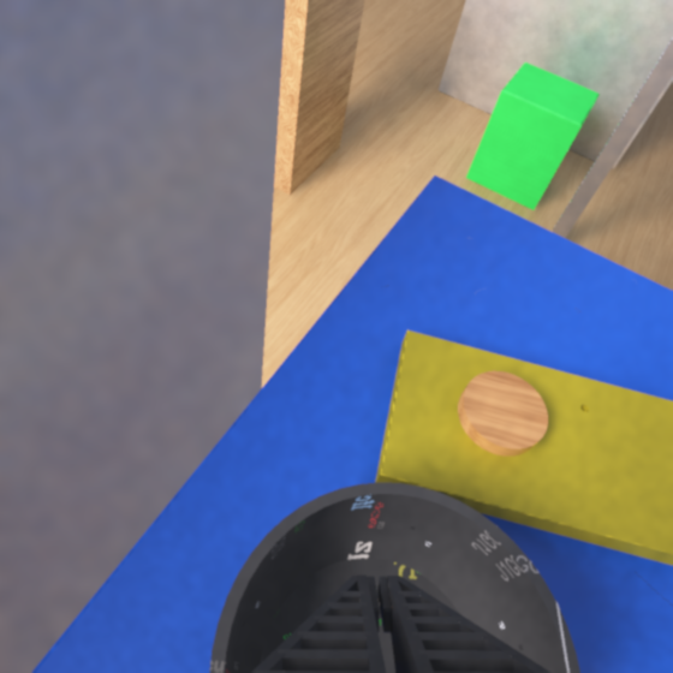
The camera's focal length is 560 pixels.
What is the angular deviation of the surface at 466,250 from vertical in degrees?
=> 90°.
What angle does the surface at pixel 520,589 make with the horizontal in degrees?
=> 87°.
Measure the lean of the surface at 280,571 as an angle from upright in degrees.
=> 18°.
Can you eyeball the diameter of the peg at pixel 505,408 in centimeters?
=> 4.3 centimetres.
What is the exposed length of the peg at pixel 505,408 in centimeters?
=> 0.9 centimetres.
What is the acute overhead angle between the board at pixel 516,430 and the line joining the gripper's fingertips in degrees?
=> 13°.
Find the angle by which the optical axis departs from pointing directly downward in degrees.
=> 36°.
